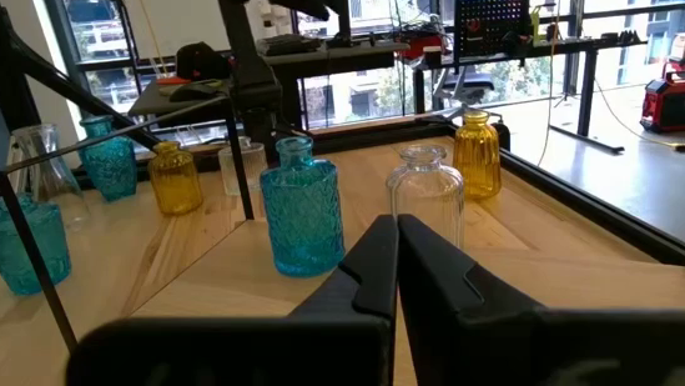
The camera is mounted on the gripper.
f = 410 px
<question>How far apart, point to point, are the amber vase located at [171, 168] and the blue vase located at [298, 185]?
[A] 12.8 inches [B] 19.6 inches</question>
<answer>A</answer>
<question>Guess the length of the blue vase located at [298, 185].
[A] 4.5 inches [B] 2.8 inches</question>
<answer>A</answer>
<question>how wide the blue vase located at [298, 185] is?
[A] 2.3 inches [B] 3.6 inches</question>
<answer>A</answer>
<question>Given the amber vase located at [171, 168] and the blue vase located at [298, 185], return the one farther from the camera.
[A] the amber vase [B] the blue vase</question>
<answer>A</answer>
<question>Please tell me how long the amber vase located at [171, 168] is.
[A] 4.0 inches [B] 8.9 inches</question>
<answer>A</answer>
